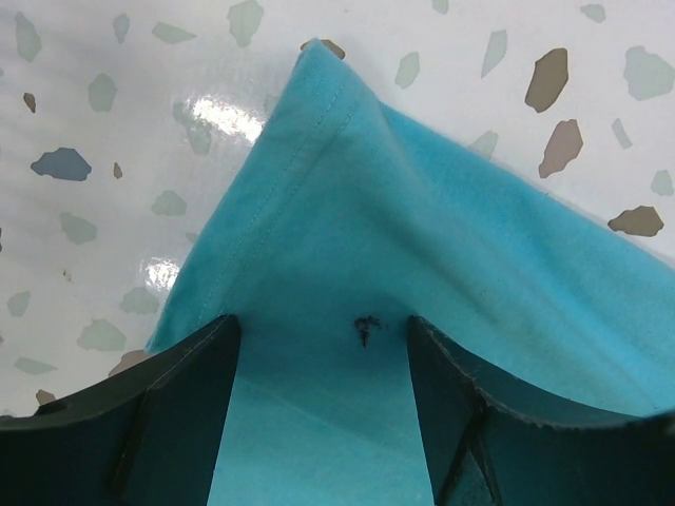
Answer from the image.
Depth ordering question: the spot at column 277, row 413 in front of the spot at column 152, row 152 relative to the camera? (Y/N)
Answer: N
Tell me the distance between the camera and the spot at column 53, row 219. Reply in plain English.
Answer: The spot at column 53, row 219 sits about 143 millimeters away.
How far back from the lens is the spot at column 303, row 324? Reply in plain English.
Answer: About 154 millimeters from the camera.
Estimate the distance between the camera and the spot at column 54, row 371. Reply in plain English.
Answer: It's about 156 millimeters away.
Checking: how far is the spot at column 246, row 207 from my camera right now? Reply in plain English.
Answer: Approximately 144 millimeters.
